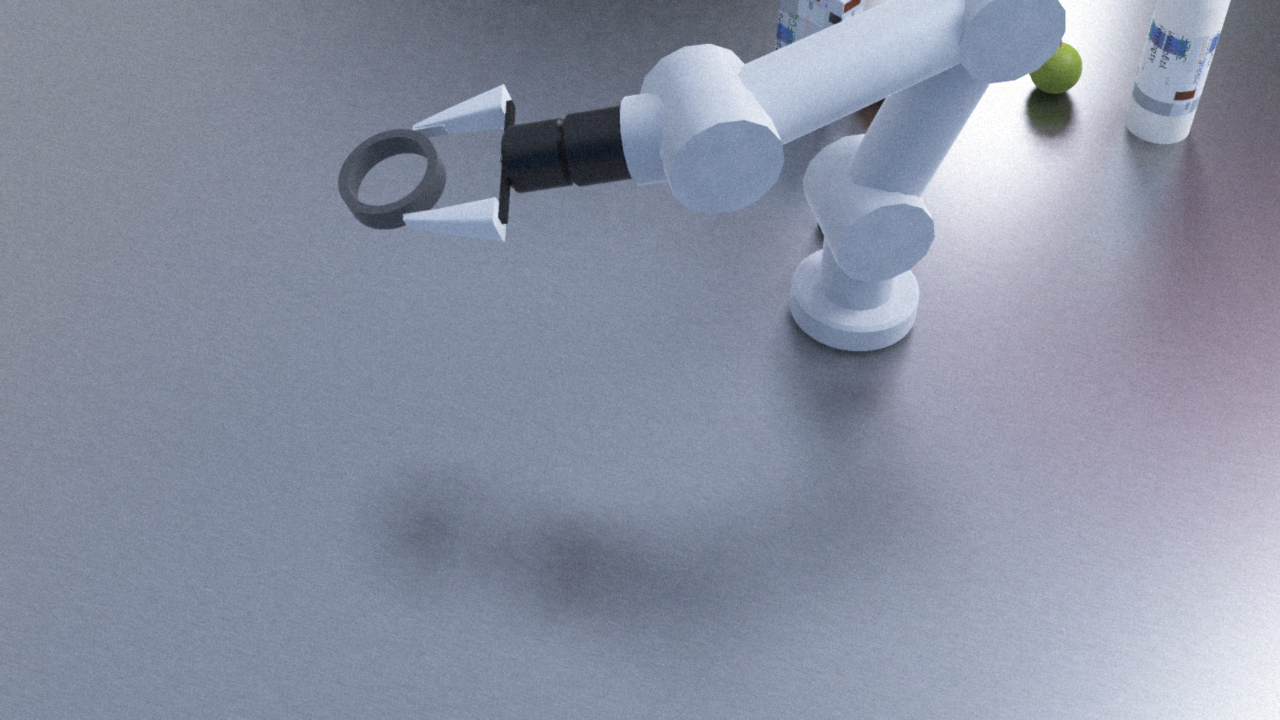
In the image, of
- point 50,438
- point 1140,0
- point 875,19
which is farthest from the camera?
point 1140,0

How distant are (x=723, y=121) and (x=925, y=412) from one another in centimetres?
44.1

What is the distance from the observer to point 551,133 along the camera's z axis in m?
1.489

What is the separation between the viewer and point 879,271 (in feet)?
5.577

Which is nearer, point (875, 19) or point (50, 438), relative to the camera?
point (875, 19)

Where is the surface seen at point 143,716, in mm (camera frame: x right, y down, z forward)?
(-416, 298, 1446)

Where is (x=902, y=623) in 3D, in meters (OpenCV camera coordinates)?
(0.232, 0.233, 1.530)

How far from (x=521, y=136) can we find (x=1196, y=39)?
33.31 inches

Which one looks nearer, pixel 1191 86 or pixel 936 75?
pixel 936 75

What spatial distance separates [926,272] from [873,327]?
0.144 metres

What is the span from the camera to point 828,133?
6.619 ft

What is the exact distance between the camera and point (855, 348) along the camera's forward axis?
69.26 inches

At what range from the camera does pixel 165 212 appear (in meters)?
1.894

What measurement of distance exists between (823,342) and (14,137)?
95.8cm

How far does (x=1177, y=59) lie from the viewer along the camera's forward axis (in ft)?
6.347

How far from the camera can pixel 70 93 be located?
2.039 m

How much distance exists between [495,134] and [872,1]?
1.791ft

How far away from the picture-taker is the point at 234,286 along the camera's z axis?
1814 millimetres

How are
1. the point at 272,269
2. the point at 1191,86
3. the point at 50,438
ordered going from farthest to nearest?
1. the point at 1191,86
2. the point at 272,269
3. the point at 50,438

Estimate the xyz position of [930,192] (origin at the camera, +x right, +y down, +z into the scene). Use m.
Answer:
(0.327, -0.189, 1.947)

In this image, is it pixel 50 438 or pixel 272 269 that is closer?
pixel 50 438

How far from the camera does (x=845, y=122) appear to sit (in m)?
2.033

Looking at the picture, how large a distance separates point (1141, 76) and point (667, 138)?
0.787 meters
